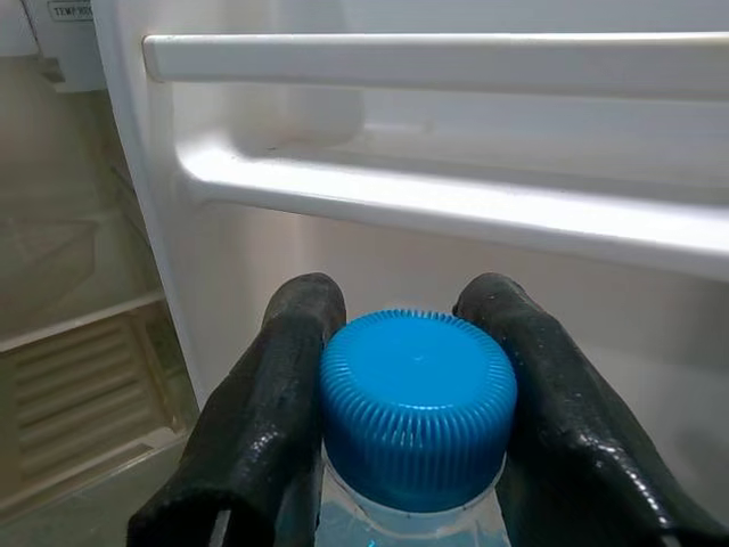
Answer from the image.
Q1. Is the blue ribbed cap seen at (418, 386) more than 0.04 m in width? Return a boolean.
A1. false

